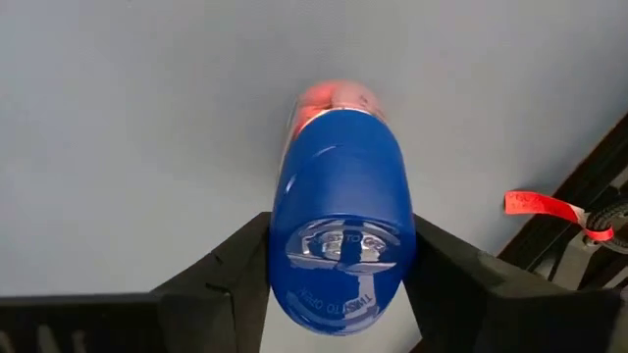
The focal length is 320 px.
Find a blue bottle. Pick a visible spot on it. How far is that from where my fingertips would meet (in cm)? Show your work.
Where the fingertips would meet: at (343, 228), depth ≈ 10.9 cm
Blue bottle: at (338, 212), depth ≈ 7.5 cm
Forward = object depth - fingertip depth = 7.5 - 10.9 = -3.4 cm
Right of the fingertips ≈ -0.5 cm
Down from the fingertips ≈ -0.9 cm
Distance = √(forward² + right² + down²) = √((-3.4)² + (-0.5)² + (-0.9)²) = 3.6 cm
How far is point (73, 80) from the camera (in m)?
0.149
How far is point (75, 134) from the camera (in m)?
0.161
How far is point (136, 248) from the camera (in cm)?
19.2
